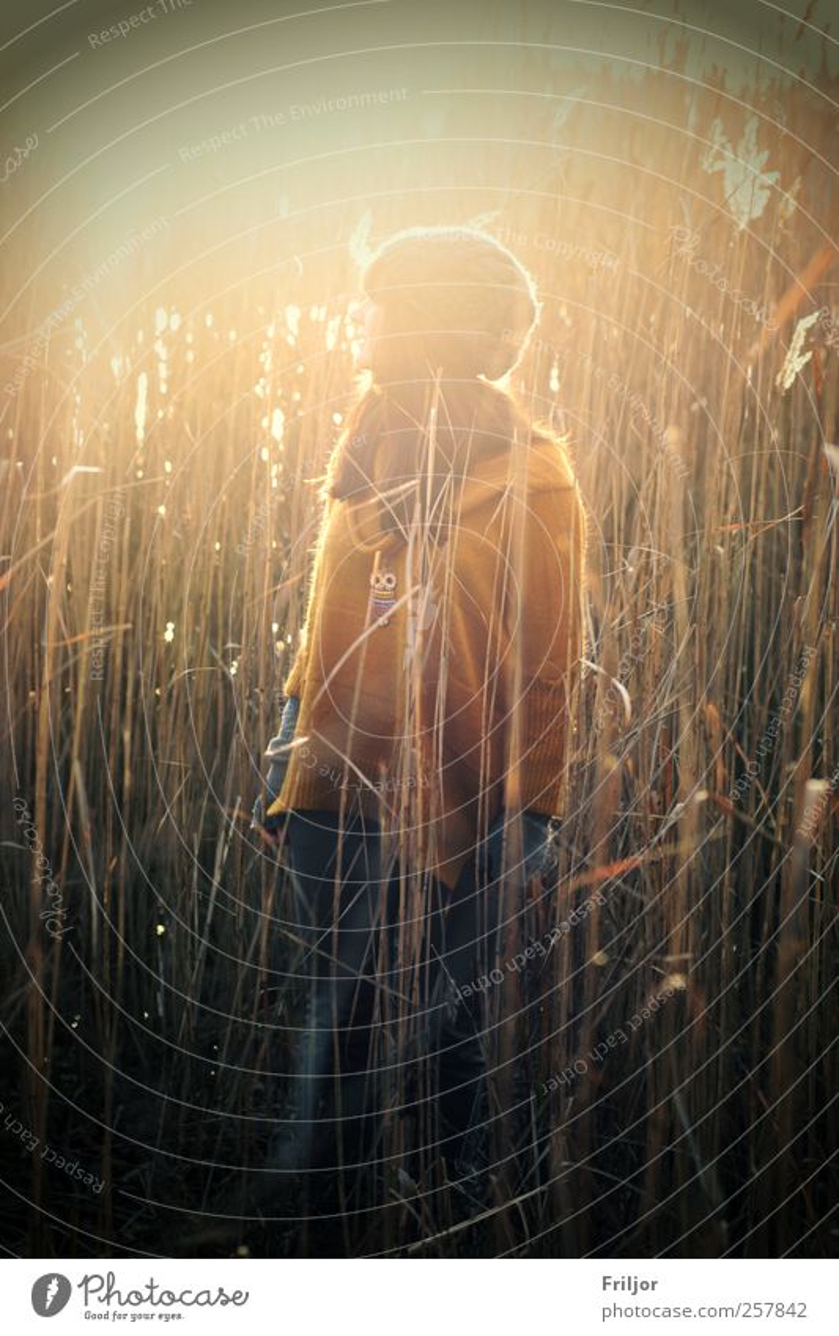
the dark jeans z distance from camera	2.52 m
real distance the spot at pixel x=35, y=485 to the dark jeans seen at x=381, y=990	1.08 m
range to the orange cardigan seen at x=444, y=655	2.48 m
the knit hat seen at x=450, y=301 depth (from camera)	2.45 m
the spot at pixel x=540, y=389 depth estimate	2.59 m
distance camera to the spot at pixel x=110, y=765	2.74 m
the spot at pixel x=96, y=601 observed depth	2.69 m
